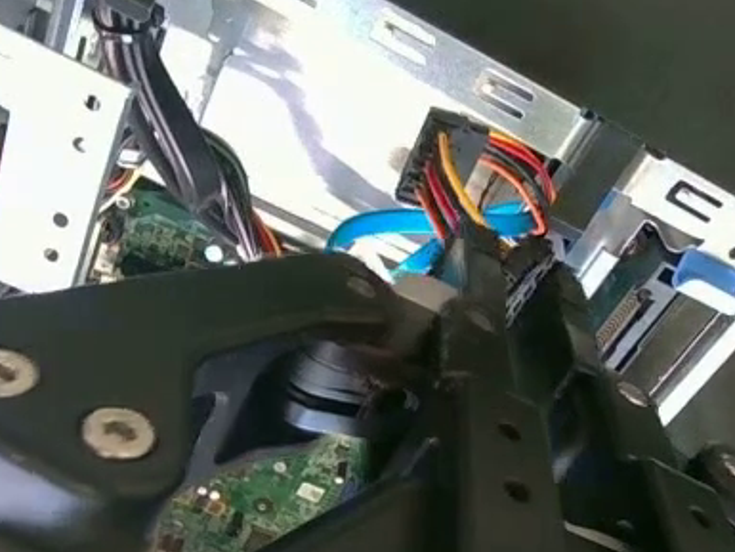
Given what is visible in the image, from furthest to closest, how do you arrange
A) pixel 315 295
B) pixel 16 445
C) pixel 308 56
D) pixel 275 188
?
pixel 275 188
pixel 308 56
pixel 315 295
pixel 16 445

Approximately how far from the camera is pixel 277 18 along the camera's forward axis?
0.315 m

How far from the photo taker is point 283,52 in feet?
1.057

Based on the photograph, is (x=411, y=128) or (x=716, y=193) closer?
(x=716, y=193)

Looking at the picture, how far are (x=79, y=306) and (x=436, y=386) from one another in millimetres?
48

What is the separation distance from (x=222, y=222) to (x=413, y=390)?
6.92 inches

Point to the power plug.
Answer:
[443, 159]

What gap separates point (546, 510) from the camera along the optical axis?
0.081m

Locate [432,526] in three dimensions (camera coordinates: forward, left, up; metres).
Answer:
(0.083, -0.007, -0.028)

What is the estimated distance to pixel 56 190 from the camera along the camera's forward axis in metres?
0.178

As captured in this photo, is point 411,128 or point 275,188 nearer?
point 411,128

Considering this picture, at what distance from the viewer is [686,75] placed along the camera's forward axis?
138 millimetres

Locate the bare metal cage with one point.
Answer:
[329, 44]

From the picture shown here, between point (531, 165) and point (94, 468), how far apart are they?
165 mm

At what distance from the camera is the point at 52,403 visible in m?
0.074

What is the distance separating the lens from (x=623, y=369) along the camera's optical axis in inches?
7.71

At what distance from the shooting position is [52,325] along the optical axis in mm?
84

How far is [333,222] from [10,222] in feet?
0.604

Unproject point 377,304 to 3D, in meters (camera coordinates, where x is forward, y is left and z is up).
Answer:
(0.118, -0.002, -0.004)
